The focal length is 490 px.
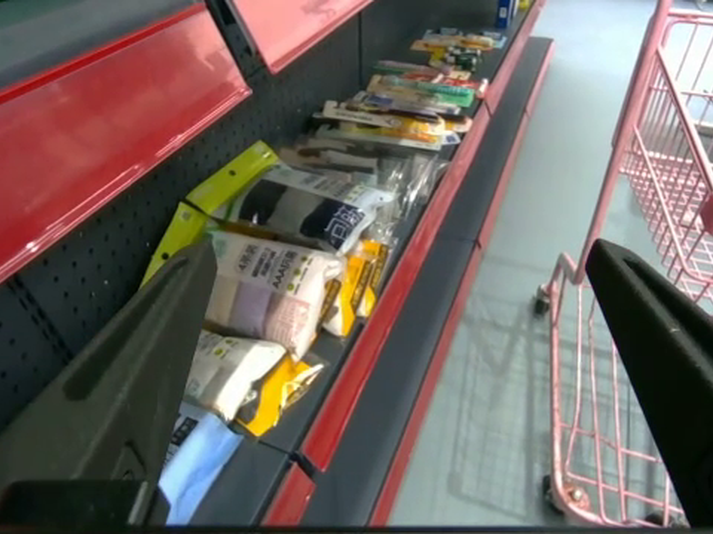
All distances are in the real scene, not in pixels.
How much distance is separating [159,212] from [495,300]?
907 millimetres

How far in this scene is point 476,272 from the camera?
1.241m

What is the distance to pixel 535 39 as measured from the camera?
2169mm

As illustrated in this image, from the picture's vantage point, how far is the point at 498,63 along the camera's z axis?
1.186 metres

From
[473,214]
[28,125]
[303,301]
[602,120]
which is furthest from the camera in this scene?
[602,120]

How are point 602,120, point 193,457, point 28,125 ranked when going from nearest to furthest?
1. point 28,125
2. point 193,457
3. point 602,120

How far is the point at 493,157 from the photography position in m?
1.513

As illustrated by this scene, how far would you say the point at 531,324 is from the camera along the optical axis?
1239 millimetres

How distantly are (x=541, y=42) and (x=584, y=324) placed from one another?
1.485 meters

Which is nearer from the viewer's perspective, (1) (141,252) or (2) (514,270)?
(1) (141,252)

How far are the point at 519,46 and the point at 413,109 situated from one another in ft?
1.617

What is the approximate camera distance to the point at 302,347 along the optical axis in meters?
0.541

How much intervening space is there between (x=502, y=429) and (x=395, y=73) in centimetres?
84.0

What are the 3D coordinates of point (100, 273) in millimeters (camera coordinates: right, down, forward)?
(-308, 9, 598)

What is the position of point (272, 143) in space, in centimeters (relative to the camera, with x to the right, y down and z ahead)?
(-14.1, -21.1, 84.7)

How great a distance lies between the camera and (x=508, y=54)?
1201 mm

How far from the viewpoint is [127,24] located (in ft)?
0.568

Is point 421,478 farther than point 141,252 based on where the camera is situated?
Yes

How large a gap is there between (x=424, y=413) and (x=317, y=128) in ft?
1.962

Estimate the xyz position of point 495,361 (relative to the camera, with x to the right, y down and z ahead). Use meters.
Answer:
(0.334, 0.226, 1.153)

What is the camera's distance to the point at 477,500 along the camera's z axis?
0.929 m

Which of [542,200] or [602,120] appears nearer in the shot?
[542,200]

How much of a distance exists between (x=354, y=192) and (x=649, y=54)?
45.0 cm
